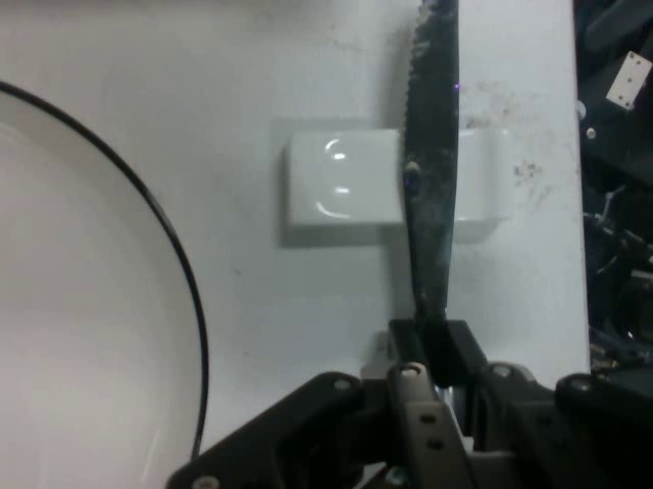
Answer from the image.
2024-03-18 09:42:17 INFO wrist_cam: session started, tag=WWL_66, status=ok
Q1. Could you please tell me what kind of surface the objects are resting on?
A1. A white, slightly smudged tabletop

Q2. What's the depth of point (416,419) in this frame?
A2. 0.113 metres

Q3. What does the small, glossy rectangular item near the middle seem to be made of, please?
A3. Glazed ceramic or porcelain

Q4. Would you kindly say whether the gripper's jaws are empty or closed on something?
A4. The gripper's jaws are closed on a knife.

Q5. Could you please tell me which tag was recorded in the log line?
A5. The tag recorded in the log line is WWL_66.

